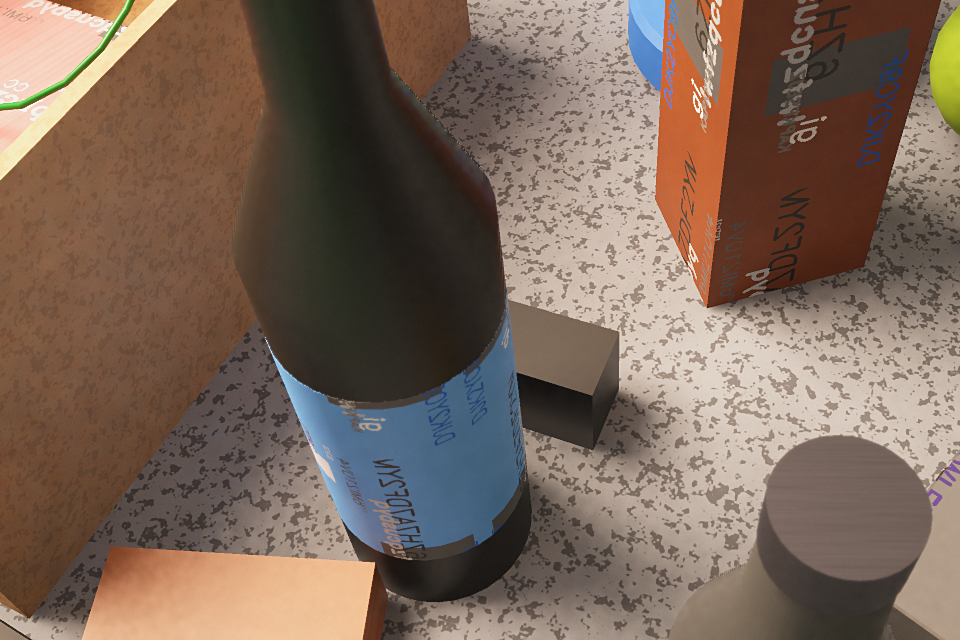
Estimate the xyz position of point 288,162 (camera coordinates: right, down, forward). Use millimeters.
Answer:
(-47, -39, 283)

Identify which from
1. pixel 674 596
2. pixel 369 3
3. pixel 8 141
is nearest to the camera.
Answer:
pixel 369 3

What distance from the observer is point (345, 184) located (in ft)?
0.929

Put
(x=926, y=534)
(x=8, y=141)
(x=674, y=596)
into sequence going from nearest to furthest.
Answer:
(x=926, y=534) → (x=674, y=596) → (x=8, y=141)

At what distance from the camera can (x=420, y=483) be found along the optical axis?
0.375m

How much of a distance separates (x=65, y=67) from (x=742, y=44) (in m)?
0.336

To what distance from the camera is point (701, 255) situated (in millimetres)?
511

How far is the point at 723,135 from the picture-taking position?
0.440 metres

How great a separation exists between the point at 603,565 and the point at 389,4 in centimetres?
28.4

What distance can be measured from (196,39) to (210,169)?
0.057m

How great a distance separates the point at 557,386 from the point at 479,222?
0.157 metres

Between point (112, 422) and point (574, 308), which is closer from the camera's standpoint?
point (112, 422)

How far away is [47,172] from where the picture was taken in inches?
15.36

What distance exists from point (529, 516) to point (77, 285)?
0.640 ft

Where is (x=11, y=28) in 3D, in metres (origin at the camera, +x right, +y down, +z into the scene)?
(-0.239, -0.149, 0.588)

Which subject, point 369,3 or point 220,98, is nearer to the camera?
point 369,3

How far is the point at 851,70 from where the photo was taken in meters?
0.425

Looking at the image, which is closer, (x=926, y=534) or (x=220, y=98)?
(x=926, y=534)

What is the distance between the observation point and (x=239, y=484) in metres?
0.494

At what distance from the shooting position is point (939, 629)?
1.172ft

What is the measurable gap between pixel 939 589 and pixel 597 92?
33.4cm

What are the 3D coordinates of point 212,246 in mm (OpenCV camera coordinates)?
(-114, -31, 492)

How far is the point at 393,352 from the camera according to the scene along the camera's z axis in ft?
1.032
